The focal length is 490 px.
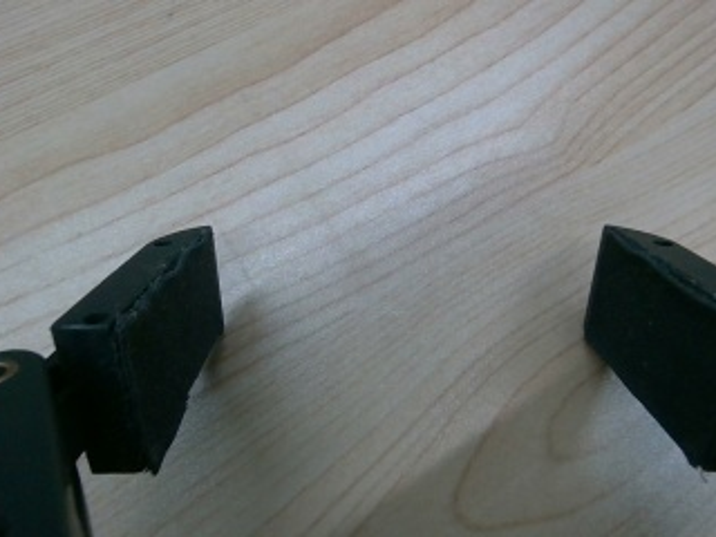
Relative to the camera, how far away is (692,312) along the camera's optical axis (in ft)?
0.226

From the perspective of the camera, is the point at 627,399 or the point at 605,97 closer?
the point at 627,399

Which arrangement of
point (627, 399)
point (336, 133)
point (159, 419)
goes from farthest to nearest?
1. point (336, 133)
2. point (627, 399)
3. point (159, 419)

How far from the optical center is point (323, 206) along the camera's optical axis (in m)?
0.120

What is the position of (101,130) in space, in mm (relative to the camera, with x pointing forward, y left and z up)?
(131, 68, 37)

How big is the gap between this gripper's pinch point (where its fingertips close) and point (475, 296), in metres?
0.022

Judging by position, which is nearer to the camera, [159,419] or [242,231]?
[159,419]

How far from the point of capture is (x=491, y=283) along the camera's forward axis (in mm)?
111

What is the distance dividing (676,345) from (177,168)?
0.377 feet

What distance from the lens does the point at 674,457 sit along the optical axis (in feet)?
0.316

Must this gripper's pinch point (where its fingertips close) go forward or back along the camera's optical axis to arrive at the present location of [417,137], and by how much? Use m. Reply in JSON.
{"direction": "forward", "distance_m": 0.018}

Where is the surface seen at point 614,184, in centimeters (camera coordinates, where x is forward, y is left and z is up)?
(11.8, -6.4, 2.1)

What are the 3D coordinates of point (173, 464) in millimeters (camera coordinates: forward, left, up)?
(100, 38, -40)

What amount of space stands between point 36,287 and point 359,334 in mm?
77

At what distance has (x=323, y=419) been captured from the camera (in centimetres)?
10.2

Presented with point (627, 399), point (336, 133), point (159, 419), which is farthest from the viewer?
point (336, 133)

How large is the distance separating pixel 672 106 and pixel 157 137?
0.137 meters

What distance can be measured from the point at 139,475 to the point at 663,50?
17.0cm

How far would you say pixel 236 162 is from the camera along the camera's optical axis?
0.126 m

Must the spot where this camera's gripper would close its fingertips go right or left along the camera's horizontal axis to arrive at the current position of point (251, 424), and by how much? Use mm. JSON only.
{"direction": "left", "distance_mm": 30}

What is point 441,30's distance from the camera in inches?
5.46

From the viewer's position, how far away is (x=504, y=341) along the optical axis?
10.6 centimetres

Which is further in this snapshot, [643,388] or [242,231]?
[242,231]

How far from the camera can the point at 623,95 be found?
0.419 feet

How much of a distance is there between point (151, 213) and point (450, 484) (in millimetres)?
93

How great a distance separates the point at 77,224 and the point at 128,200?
13 millimetres

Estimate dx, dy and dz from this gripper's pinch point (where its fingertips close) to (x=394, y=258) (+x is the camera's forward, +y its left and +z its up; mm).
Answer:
(7, -1, -2)
